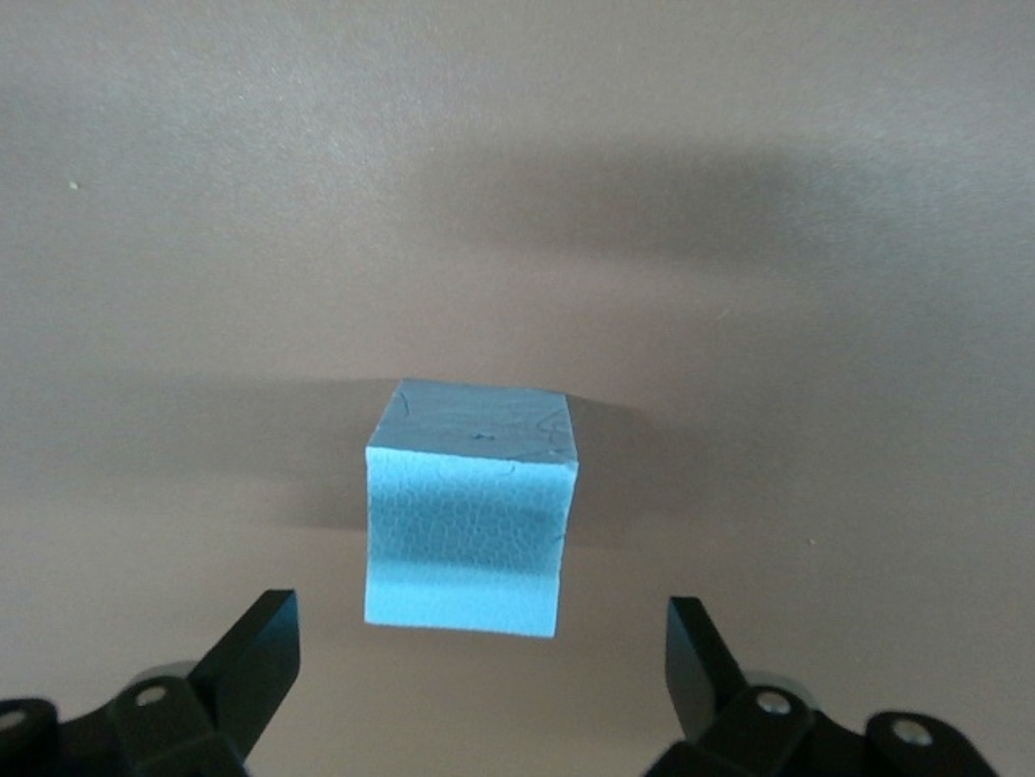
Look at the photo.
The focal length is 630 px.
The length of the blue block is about 0.08 meters.
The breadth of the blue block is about 0.05 meters.
